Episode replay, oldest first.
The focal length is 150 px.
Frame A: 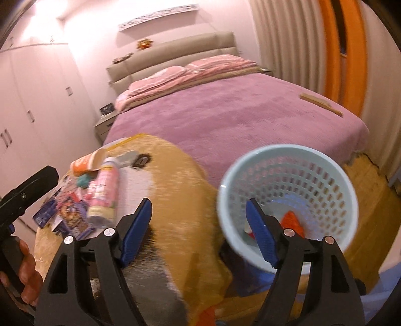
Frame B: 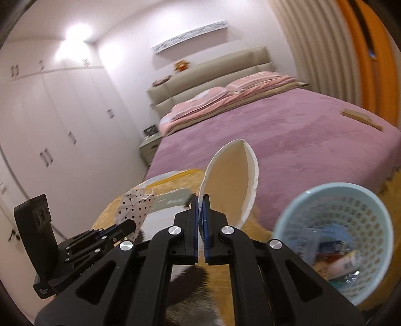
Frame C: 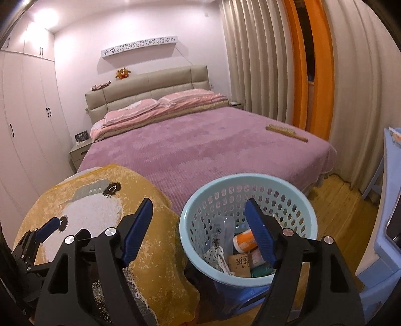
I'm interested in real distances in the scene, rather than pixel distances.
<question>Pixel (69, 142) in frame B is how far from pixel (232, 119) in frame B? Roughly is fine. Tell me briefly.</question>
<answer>Close to 152 cm.</answer>
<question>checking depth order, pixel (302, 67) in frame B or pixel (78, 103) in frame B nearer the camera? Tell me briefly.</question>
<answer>Pixel (78, 103) in frame B is closest.</answer>
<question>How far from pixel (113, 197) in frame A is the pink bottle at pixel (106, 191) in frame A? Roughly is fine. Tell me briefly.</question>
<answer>Roughly 2 cm in a straight line.</answer>
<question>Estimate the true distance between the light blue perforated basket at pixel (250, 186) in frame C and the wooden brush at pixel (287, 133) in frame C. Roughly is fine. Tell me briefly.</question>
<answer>It comes to 80 cm.</answer>
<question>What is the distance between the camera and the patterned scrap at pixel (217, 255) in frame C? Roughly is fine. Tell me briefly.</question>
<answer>Roughly 30 cm.</answer>
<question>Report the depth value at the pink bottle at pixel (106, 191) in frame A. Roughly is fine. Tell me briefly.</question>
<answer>24 cm or so.</answer>
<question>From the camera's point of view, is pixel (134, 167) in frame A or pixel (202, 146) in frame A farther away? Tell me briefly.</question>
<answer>The farther one is pixel (202, 146) in frame A.</answer>
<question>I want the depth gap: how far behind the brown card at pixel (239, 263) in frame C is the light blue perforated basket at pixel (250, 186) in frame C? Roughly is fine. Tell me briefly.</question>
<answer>8 cm, approximately.</answer>
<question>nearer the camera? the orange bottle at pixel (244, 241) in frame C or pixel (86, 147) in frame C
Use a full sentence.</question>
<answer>The nearer one is the orange bottle at pixel (244, 241) in frame C.</answer>
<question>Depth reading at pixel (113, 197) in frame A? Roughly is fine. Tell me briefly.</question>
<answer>That's 25 cm.</answer>
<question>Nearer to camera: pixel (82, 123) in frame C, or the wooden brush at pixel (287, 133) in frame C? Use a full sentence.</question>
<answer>The wooden brush at pixel (287, 133) in frame C is in front.</answer>
